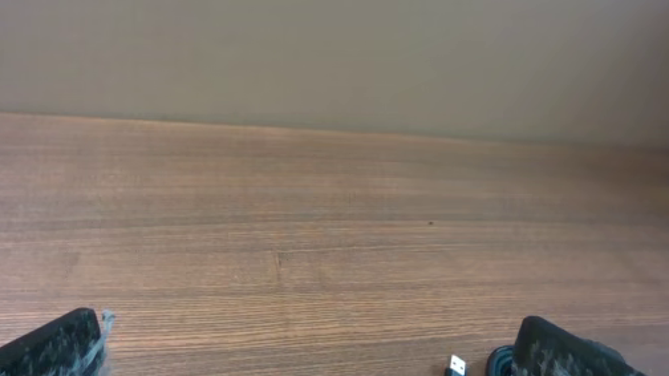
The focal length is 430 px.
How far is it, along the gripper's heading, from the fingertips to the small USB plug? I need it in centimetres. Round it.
approx. 13 centimeters
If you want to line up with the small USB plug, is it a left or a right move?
right
